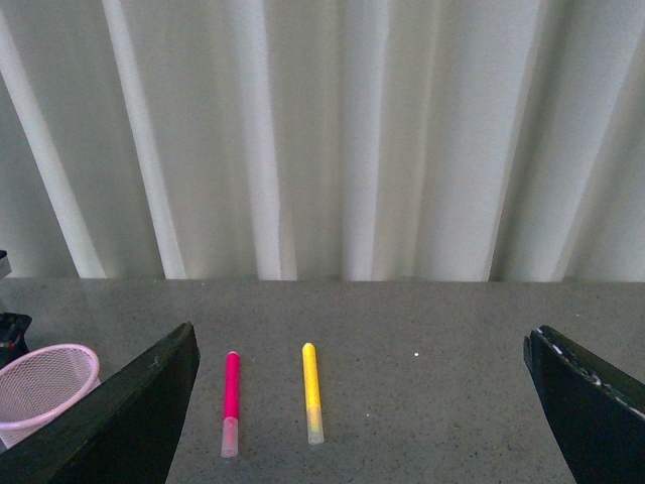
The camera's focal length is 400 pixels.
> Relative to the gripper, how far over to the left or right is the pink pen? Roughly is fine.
Left: 11 centimetres.
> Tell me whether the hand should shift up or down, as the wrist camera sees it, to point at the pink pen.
Down.
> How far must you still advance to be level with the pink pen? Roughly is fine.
22 centimetres.
